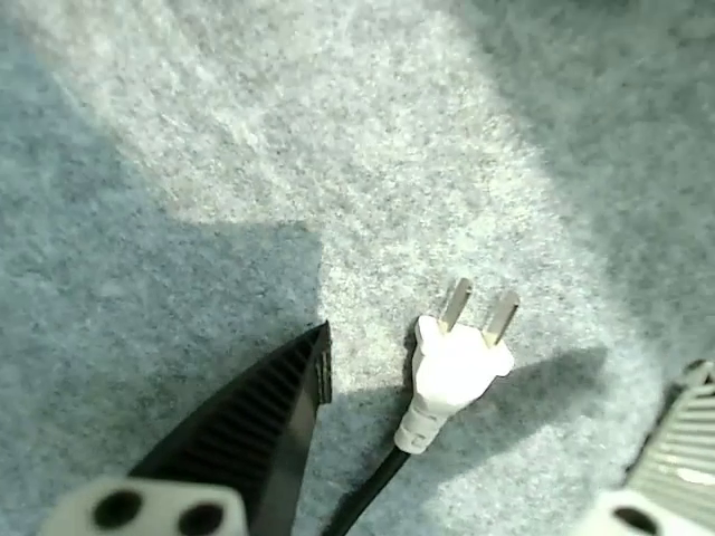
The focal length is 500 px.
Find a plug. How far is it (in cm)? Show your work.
Pixel: (458, 357)
Edge pixels: (412, 361), (496, 377)
Size in the image = √((496 - 412)² + (377 - 361)²) = 86 px
Physical size ≈ 2.3 cm
Distance = focal length · physical size / size in the image = 500 · 2.3 / 86 = 13.4 cm
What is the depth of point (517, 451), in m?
0.148
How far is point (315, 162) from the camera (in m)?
0.112
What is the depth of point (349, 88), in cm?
10.6
